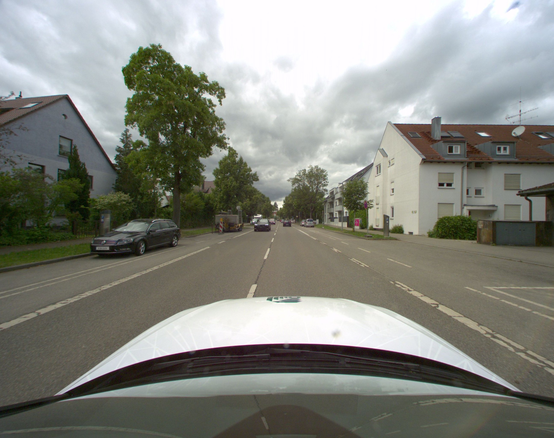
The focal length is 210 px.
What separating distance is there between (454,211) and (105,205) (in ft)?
96.0

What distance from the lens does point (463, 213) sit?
1823 cm

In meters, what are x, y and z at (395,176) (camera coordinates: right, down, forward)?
(12.50, -4.41, 22.51)

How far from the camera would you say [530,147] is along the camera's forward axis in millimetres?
19778

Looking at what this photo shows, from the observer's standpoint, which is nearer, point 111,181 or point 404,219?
point 404,219

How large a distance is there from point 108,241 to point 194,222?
21979mm

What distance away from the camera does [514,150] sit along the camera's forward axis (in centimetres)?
1845

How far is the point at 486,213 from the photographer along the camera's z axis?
18863mm

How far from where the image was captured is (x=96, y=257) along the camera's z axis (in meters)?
8.28

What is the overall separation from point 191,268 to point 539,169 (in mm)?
28625

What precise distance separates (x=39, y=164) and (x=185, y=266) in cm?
2104

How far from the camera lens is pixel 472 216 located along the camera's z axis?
19.0 meters

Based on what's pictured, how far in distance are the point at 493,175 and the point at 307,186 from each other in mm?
36149

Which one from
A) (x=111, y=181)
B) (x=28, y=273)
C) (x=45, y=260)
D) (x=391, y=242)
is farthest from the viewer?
(x=111, y=181)

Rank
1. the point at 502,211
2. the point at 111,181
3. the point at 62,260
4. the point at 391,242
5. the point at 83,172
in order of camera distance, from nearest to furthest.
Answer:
the point at 62,260 < the point at 391,242 < the point at 83,172 < the point at 502,211 < the point at 111,181

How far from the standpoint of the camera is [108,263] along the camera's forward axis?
708 centimetres

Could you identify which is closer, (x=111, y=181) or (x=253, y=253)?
(x=253, y=253)

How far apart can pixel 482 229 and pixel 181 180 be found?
70.8 feet

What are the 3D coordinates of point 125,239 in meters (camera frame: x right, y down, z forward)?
(-6.15, 0.84, 8.22)

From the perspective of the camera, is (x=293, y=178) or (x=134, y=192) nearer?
(x=134, y=192)

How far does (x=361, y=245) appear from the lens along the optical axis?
40.7 ft

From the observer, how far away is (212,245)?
12.1m

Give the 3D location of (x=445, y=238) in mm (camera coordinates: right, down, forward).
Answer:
(12293, 1536, 15490)
